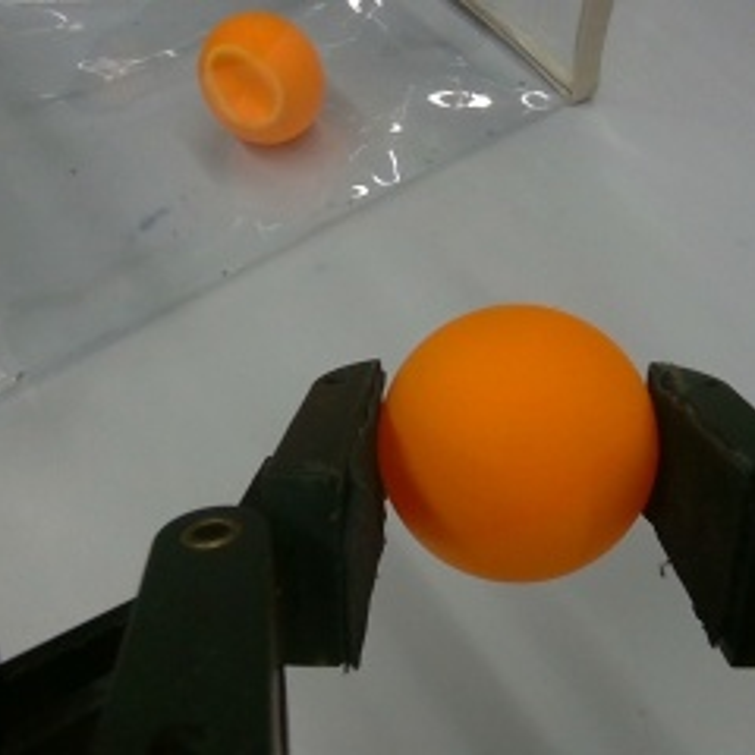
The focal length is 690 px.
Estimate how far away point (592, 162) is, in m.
0.24
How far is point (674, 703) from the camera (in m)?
0.16
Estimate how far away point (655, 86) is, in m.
0.26
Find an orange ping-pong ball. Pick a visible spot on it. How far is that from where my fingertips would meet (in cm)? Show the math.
Where the fingertips would meet: pixel (512, 416), depth ~ 11.2 cm
Orange ping-pong ball: pixel (262, 73), depth ~ 20.8 cm
Ahead = object depth - fingertip depth = 20.8 - 11.2 = 9.6 cm
Right of the fingertips ~ -6.9 cm
Down from the fingertips ~ -9.9 cm
Straight-line distance = sqrt(ahead**2 + right**2 + down**2) = sqrt(9.6**2 + (-6.9)**2 + (-9.9)**2) = 15.4 cm
